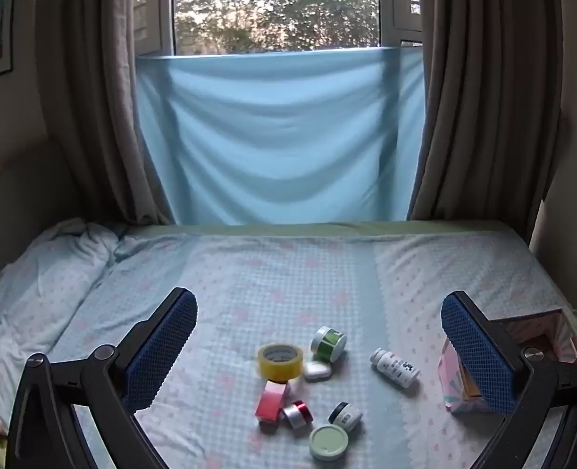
<question>Tell me the distance between the camera and the point at 158,233.</question>
<answer>1083 mm</answer>
<question>Depth reading at the point at 481,294?</question>
<answer>671 mm</answer>
<question>The point at 234,386 or the point at 163,107: which one is nearer the camera?</question>
<answer>the point at 234,386</answer>
<question>Checking: how far is the point at 88,200 from my camera right now?</question>
<answer>1128 mm</answer>
<question>How far is the point at 163,107 to the point at 252,187?</question>
<answer>541 mm</answer>
<question>Distance, the point at 158,233 to the point at 88,200?</question>
<answer>452 mm</answer>
<question>What is the distance between the camera and the point at 252,187?</question>
<answer>1253 mm</answer>
<question>How far into the scene is the point at 557,226, counting from the camera?</question>
<answer>756 mm</answer>
